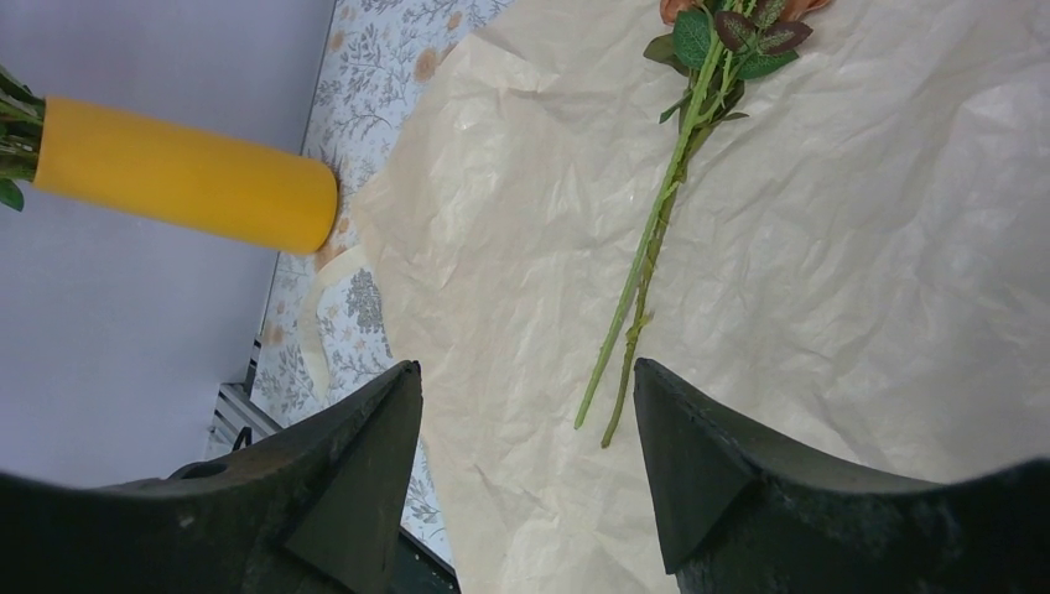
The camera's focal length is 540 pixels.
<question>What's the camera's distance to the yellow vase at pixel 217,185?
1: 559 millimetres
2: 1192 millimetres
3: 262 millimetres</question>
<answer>1</answer>
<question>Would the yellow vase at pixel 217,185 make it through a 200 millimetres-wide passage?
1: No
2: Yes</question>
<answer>2</answer>
